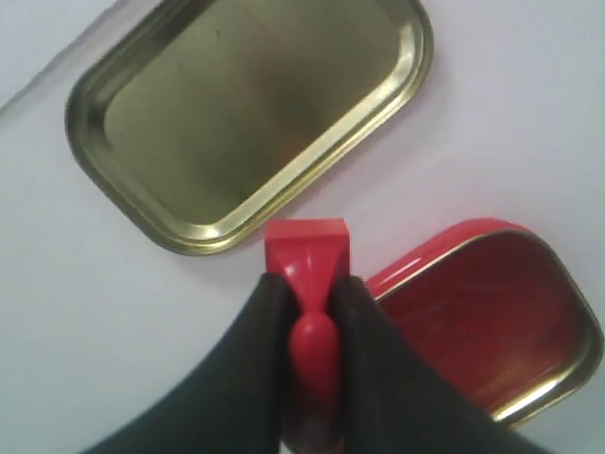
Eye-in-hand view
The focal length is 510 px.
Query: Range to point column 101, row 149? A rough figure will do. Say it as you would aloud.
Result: twenty centimetres
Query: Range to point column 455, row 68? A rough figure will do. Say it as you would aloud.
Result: twenty centimetres
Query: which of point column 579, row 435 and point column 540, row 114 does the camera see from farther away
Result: point column 579, row 435
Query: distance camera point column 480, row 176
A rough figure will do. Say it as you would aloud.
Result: twenty-one centimetres
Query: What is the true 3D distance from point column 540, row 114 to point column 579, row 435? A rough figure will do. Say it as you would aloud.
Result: fifteen centimetres
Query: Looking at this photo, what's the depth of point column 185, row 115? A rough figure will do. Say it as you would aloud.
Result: twenty centimetres
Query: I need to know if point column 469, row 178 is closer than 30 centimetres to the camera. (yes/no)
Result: yes
